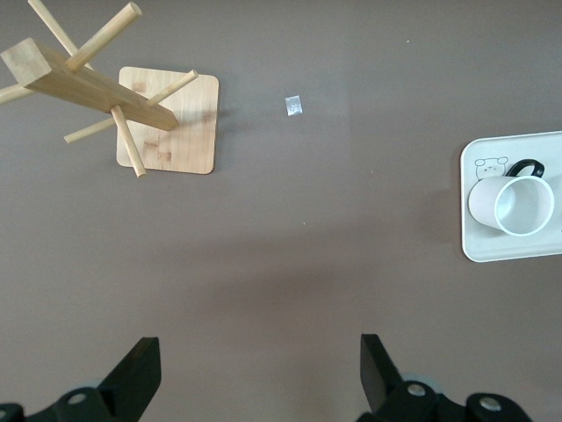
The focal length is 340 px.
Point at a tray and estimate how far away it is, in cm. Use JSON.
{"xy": [486, 157], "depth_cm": 58.8}
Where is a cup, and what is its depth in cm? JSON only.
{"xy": [514, 204], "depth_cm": 60.2}
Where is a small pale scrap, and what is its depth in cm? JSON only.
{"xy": [293, 101], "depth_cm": 56.5}
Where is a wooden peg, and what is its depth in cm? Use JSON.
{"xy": [118, 113], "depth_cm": 34.4}
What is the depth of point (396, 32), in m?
0.55
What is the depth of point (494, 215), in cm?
52.7
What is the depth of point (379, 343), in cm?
13.7
